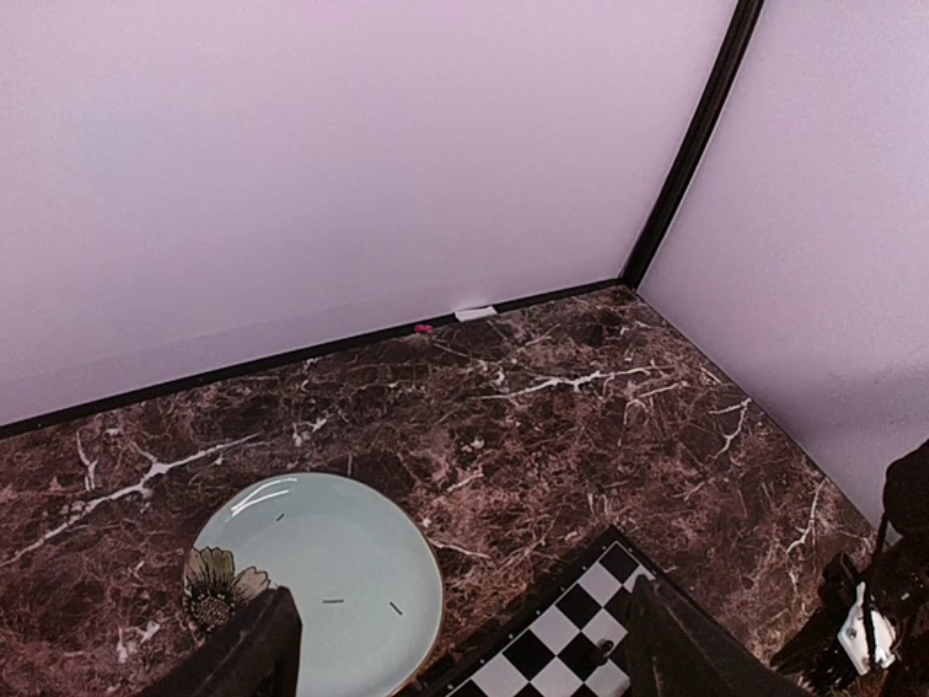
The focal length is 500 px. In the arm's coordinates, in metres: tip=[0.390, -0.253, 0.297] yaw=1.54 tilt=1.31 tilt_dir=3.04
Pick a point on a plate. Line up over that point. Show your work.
Plate: pixel (321, 536)
Spot straight below the gripper: below the picture
Error right in the picture ≈ -0.048 m
Error up in the picture ≈ 0.158 m
Picture right, in the arm's axes = (cos(yaw), sin(yaw)) = (cos(1.54), sin(1.54)) = (0.031, 1.000)
Picture up, in the arm's axes = (-sin(yaw), cos(yaw)) = (-1.000, 0.031)
Move = error right × picture right + error up × picture up = -0.048 × (0.031, 1.000) + 0.158 × (-1.000, 0.031) = (-0.159, -0.043) m
Target = tip + move = (0.390, -0.253) + (-0.159, -0.043) = (0.231, -0.296) m
Length of the move = √((-0.159)² + (-0.043)²) = 0.165 m
Lined up to begin with (within 0.02 m)? 0.165 ≥ 0.02, so no
